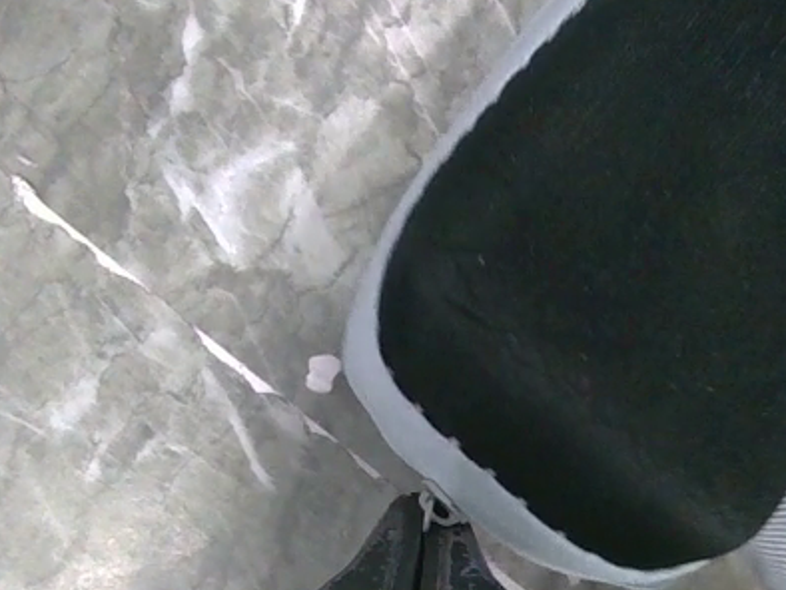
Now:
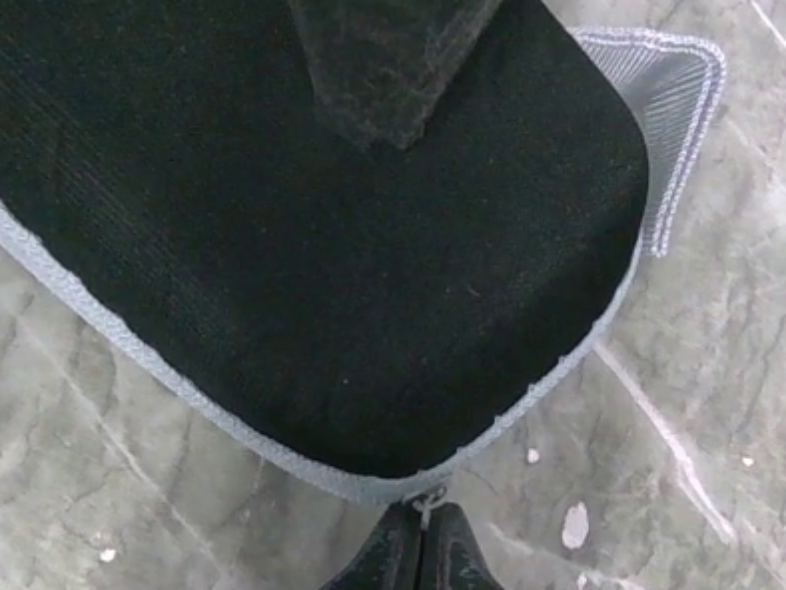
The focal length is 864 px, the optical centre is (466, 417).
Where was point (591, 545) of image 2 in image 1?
out of view
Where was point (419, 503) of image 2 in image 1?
on the gripper
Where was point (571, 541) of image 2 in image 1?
out of view
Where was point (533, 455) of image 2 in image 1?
out of view
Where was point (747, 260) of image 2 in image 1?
out of view
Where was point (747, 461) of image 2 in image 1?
out of view
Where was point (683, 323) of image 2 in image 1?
out of view
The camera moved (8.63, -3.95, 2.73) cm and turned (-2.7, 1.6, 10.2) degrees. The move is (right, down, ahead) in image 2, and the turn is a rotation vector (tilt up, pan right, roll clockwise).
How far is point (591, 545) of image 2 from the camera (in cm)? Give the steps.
Same point in image 1: out of view, so can't triangulate
Estimated depth: about 16.2 cm
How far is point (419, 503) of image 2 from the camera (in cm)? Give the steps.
Same point in image 1: it moves with the camera, so can't triangulate
Estimated depth: about 13.7 cm
